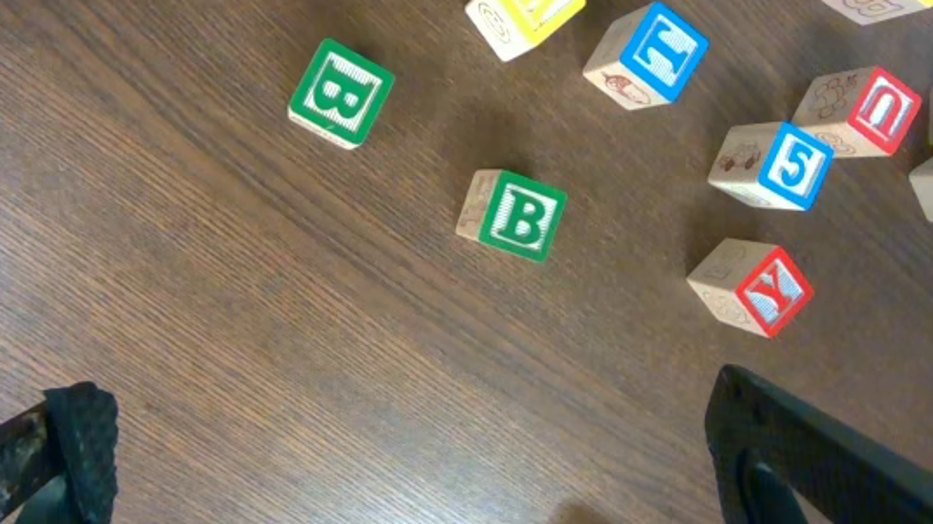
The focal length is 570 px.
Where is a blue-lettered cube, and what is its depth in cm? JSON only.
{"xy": [650, 51], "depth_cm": 22.5}
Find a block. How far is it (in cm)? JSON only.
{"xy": [530, 0], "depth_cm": 21.6}
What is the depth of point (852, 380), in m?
0.29
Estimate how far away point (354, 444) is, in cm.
24.5
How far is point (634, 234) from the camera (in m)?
0.26
